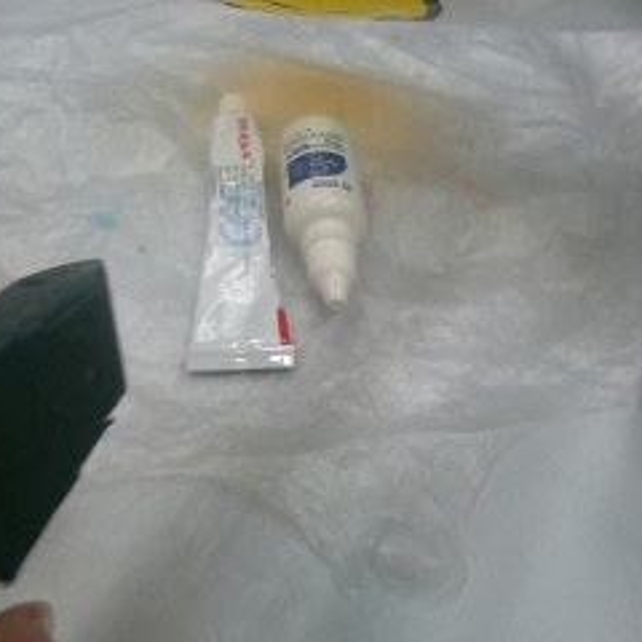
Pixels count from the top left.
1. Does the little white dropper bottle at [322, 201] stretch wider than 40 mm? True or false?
false
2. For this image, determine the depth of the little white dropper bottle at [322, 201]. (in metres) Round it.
It's 0.20 m away.
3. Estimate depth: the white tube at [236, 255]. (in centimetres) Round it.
Its depth is about 21 cm.
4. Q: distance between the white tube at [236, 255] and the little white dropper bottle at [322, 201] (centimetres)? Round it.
~4 cm
